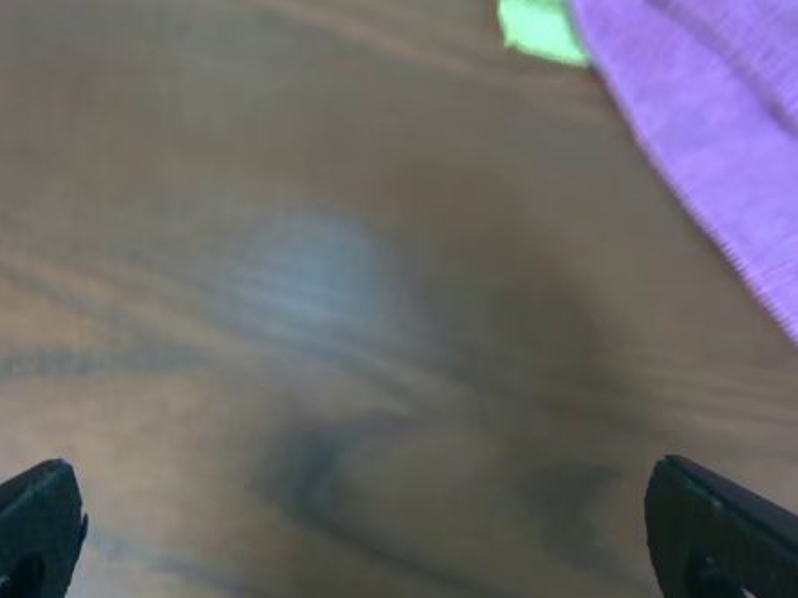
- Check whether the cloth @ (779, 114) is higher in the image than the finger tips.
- yes
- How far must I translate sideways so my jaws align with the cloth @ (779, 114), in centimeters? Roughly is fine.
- 23 centimeters right
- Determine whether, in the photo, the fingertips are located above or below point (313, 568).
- above
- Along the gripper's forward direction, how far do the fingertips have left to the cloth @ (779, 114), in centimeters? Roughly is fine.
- 26 centimeters
